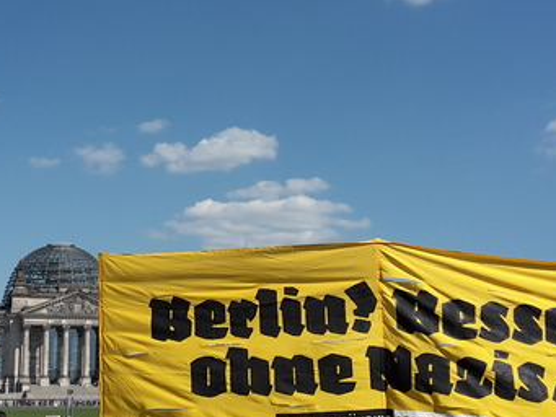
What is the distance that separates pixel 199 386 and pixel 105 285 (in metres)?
0.98

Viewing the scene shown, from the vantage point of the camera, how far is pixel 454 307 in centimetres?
624

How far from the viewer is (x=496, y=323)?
20.7ft

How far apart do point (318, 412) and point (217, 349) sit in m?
0.82

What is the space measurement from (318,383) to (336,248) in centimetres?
93

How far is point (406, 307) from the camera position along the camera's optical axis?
621cm

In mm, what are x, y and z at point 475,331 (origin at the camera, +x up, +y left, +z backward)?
(-830, -1319, -6237)

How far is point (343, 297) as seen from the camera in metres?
6.29

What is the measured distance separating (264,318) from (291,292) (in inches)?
10.1

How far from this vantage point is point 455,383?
612 centimetres

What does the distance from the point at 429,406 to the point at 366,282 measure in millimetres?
913

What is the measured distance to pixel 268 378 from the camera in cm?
625

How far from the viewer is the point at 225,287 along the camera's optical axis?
6.38 metres

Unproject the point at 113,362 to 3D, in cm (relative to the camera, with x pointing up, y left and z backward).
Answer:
(-108, 115, -631)

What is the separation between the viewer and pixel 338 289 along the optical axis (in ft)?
20.6

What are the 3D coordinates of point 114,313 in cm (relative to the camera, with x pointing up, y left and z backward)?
(-74, 115, -638)

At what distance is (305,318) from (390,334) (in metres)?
0.58

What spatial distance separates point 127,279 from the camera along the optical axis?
6421mm
